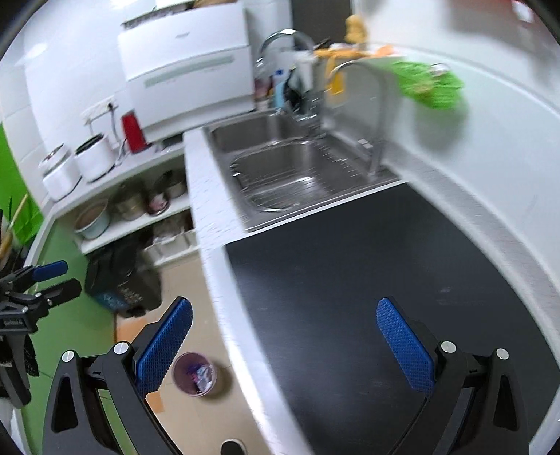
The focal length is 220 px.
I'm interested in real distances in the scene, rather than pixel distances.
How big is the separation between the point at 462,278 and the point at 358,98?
58.4 centimetres

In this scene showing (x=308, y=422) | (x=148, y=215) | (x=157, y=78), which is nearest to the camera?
(x=308, y=422)

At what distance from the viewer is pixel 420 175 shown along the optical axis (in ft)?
1.58

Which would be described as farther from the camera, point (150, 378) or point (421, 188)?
point (421, 188)

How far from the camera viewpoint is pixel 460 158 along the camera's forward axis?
0.36 meters

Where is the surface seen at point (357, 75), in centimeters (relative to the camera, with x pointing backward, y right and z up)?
(-54.4, 23.4, 47.3)

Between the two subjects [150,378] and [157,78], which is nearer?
[150,378]

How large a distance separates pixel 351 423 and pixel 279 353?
0.431 ft

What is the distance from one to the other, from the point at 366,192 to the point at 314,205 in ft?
0.42

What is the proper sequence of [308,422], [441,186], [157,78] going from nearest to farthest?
1. [308,422]
2. [441,186]
3. [157,78]

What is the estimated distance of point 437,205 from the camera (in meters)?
0.42

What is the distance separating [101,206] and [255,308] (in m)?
1.44

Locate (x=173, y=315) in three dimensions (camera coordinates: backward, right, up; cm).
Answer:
(-8.9, -4.9, -4.0)

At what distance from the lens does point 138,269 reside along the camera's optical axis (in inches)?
40.61

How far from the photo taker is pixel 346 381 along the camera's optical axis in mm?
211

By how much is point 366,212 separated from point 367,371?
0.29m

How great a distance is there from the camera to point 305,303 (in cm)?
29.6

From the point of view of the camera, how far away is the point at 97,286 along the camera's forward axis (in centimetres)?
89.7

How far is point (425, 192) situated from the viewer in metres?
0.45

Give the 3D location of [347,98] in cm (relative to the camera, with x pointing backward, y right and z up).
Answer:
(-63.5, 22.1, 43.7)

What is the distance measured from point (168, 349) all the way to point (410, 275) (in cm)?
34.2

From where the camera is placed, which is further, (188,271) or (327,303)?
(188,271)

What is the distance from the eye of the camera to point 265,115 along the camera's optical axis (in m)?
0.97
